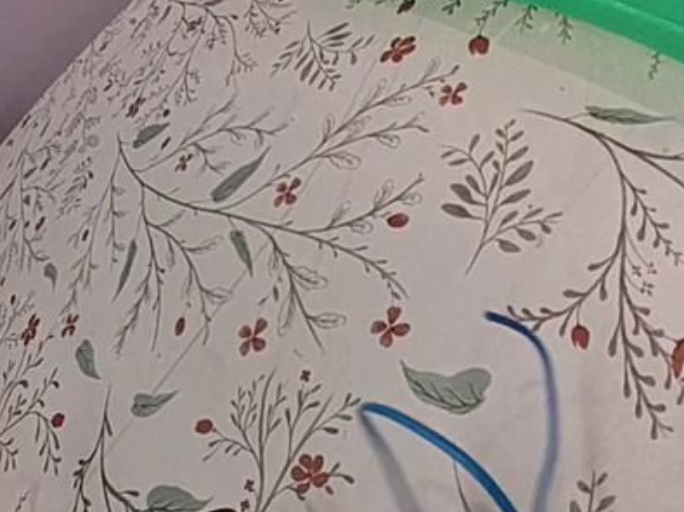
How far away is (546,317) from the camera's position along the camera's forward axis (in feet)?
0.49

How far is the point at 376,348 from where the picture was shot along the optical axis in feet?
0.57

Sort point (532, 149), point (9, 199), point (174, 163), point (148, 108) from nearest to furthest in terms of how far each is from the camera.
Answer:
point (532, 149) < point (174, 163) < point (148, 108) < point (9, 199)

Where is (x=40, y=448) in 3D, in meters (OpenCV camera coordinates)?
(-0.142, 0.091, 0.244)

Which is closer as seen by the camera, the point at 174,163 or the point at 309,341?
the point at 309,341

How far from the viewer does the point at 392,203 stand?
0.20 m

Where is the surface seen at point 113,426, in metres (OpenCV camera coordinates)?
(-0.093, 0.070, 0.222)

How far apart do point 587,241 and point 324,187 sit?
104mm

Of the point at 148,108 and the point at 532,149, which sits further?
the point at 148,108

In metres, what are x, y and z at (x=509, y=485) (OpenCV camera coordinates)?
(0.042, 0.055, 0.133)

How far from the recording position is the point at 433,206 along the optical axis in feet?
0.63

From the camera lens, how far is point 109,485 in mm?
206

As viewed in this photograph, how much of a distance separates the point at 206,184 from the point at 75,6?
0.44 m

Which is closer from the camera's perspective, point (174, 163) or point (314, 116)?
point (314, 116)

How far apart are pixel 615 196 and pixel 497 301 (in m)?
0.05

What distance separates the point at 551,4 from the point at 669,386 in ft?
0.39

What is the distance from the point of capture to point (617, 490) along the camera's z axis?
0.12 m

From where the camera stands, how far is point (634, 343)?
0.13m

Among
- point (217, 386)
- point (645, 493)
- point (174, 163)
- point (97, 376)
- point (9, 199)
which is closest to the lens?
point (645, 493)

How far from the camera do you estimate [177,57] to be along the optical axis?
37.8cm

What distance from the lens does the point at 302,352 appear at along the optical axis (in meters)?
0.19

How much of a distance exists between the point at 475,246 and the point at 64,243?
0.26 metres

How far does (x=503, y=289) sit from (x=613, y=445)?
54 mm
